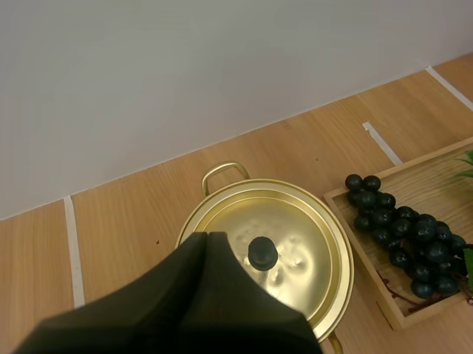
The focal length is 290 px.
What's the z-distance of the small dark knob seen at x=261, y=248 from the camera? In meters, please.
Around 0.252m.
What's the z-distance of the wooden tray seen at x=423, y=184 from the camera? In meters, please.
Around 0.371m.
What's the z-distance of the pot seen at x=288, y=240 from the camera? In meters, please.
Around 0.281m.
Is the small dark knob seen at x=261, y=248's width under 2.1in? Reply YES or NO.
YES
